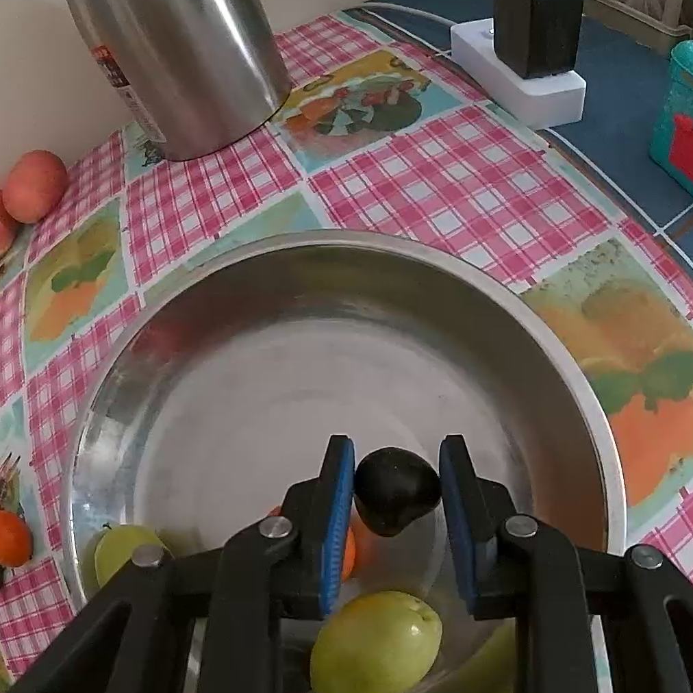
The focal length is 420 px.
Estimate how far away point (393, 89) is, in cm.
26.0
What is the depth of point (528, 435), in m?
0.150
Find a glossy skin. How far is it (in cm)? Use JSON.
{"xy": [396, 490], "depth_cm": 11.1}
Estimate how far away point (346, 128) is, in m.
0.247
